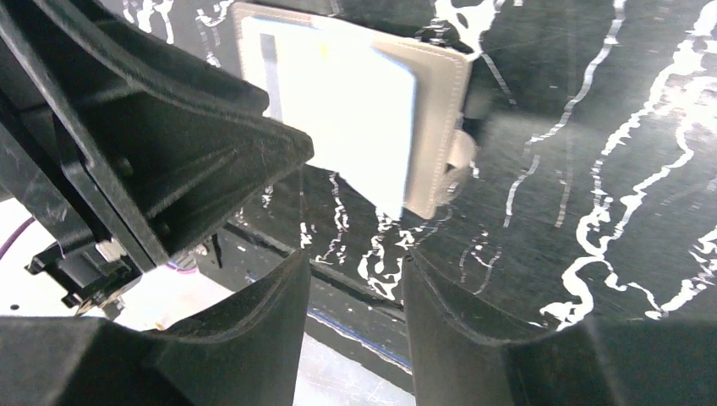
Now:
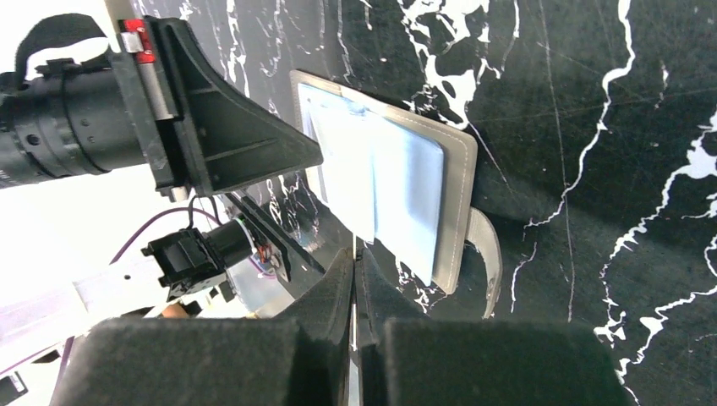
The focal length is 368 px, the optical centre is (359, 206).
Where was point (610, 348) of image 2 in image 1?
[595, 232]
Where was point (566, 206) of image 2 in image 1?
[570, 117]
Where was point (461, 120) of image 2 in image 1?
[472, 51]
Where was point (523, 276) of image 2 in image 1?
[521, 189]
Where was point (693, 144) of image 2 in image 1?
[679, 46]
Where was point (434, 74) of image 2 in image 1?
[447, 6]
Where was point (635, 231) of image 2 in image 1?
[629, 127]
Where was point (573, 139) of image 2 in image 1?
[583, 56]
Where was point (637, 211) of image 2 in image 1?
[630, 109]
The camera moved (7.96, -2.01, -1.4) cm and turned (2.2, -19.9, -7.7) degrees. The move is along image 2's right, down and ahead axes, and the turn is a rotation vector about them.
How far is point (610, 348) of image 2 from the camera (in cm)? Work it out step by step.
Same point in image 1: (595, 232)
Lens distortion: small
Corrected for the turn = (595, 232) rotated by (-2.2, 19.9, 7.7) degrees = (832, 314)
Parallax in x = 832 - 610 = 222 px
Pixels from centre = 832 - 359 = 473 px
Depth = (focal length * move right - pixels from centre * move ahead) / parallax = (368 * 7.96 - 473 * (-1.4)) / 222 = (2929.28 - (-662.2)) / 222 = 3591.48 / 222 = 16.2 cm
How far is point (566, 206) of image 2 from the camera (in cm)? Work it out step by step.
Same point in image 1: (570, 117)
Lens distortion: small
Corrected for the turn = (570, 117) rotated by (-2.2, 19.9, 7.7) degrees = (804, 153)
Parallax in x = 804 - 566 = 238 px
Pixels from centre = 804 - 359 = 445 px
Depth = (focal length * move right - pixels from centre * move ahead) / parallax = (368 * 7.96 - 445 * (-1.4)) / 238 = (2929.28 - (-623)) / 238 = 3552.28 / 238 = 14.9 cm
